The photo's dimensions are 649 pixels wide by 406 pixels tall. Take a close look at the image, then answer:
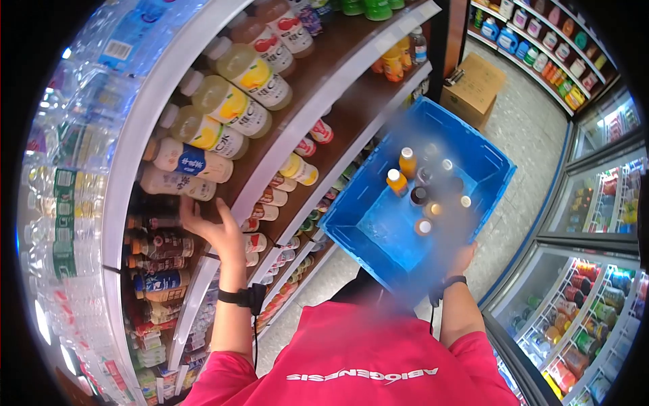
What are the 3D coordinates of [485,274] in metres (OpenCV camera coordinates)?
(1.000, 0.350, 1.110)

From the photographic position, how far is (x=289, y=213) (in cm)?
70.2

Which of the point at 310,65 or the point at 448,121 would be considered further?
the point at 448,121

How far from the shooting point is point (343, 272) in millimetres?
1443

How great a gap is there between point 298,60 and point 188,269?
0.596 m

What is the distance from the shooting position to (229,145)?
0.336 meters

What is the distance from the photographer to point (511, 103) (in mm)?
999

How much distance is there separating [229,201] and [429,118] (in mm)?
723

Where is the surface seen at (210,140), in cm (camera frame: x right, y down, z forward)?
(-21.9, -14.2, 29.1)

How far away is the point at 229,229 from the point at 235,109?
0.207 m

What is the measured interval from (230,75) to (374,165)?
52.9 cm

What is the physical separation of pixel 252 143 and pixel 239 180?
83 millimetres

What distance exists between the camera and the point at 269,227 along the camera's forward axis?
72.9cm

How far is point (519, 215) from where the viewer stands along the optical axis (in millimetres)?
1044

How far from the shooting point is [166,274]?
385 mm

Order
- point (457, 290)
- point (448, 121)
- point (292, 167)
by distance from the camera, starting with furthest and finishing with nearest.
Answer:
1. point (448, 121)
2. point (292, 167)
3. point (457, 290)

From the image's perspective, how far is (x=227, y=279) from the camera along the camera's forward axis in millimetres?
346

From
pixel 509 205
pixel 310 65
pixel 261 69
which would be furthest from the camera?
pixel 509 205

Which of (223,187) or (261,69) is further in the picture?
(223,187)

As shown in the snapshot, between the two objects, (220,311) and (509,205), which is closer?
(220,311)

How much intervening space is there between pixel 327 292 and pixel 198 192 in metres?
1.332

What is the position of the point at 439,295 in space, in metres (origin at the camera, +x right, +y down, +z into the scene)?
(0.257, 0.184, 0.457)

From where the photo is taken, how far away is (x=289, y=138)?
369 mm
